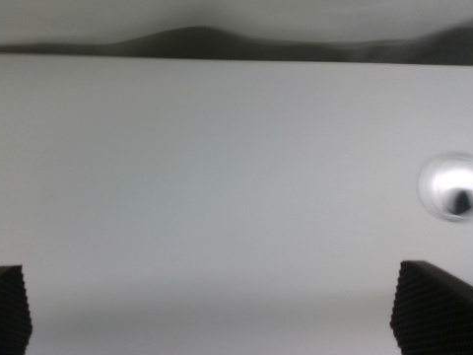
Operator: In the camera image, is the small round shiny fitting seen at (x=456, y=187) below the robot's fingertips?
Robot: no
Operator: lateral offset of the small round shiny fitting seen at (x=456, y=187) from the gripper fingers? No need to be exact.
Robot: right 204 mm
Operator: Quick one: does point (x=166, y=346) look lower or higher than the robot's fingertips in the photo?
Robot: lower
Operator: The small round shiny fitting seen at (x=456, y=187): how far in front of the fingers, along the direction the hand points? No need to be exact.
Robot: about 238 mm
